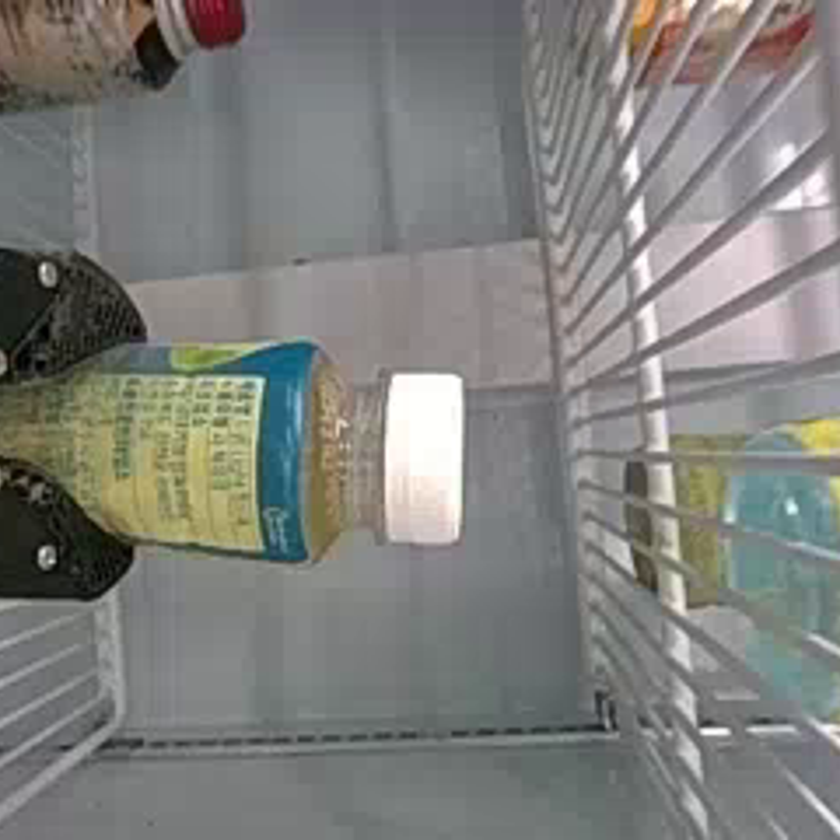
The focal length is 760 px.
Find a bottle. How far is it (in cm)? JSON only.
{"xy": [215, 446], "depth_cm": 16.6}
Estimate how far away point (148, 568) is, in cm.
46.1
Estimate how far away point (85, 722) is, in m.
0.427
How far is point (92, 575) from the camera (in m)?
0.178
